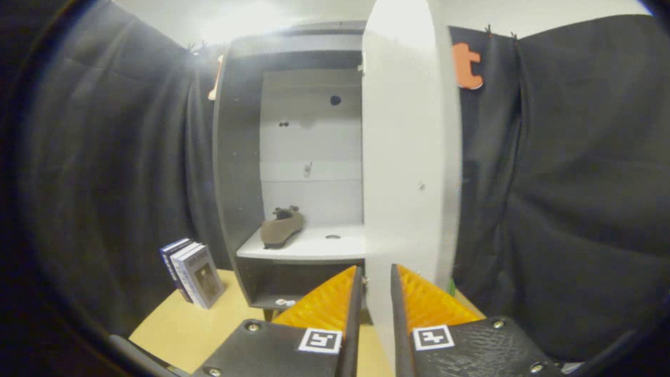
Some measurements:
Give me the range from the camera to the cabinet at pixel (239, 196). 60.3 centimeters
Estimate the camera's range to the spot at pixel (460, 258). 101.7 centimeters
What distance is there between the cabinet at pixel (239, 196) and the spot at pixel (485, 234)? 109.0 centimeters
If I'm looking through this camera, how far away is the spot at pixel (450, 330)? 6.1 centimeters
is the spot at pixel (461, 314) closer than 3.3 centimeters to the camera No
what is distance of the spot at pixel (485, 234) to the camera 97.3 centimeters
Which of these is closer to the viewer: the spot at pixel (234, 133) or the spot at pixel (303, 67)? The spot at pixel (234, 133)
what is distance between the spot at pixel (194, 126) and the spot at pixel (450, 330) 125.6 centimeters
